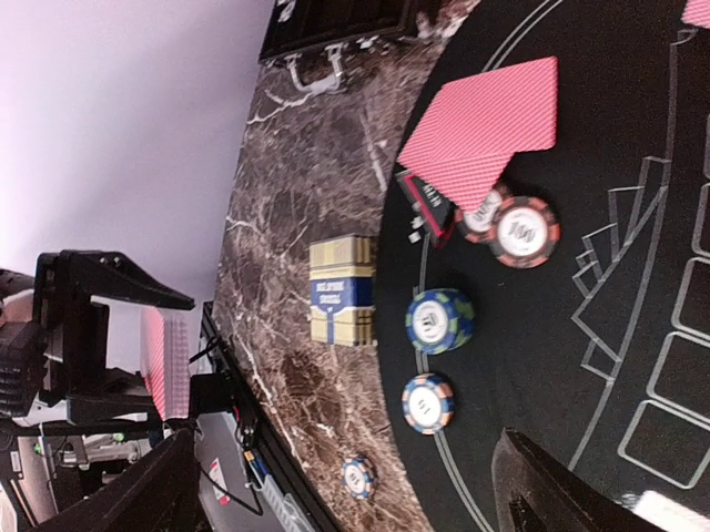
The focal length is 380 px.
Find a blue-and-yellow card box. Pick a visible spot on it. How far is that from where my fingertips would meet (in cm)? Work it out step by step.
Where the fingertips would meet: at (346, 459), depth ~ 9.4 cm
Blue-and-yellow card box: at (344, 259), depth ~ 30.9 cm
Forward = object depth - fingertip depth = 30.9 - 9.4 = 21.5 cm
Right of the fingertips ~ -0.1 cm
Down from the fingertips ~ -5.7 cm
Distance = sqrt(forward**2 + right**2 + down**2) = sqrt(21.5**2 + (-0.1)**2 + (-5.7)**2) = 22.2 cm
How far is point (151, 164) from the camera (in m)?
0.557
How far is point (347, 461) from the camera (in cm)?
31.2
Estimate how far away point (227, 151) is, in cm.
61.8
